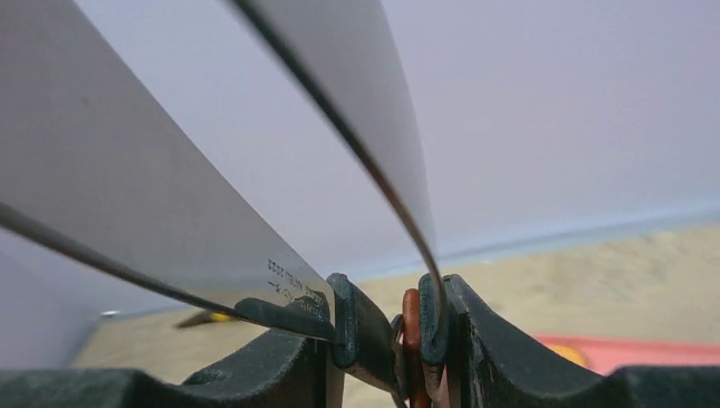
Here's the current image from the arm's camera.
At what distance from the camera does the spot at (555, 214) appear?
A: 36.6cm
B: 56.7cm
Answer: B
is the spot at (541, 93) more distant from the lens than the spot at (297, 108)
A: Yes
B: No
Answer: B
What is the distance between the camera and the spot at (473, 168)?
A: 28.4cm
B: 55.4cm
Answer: B
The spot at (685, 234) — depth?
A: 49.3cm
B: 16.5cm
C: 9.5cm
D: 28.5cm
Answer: A
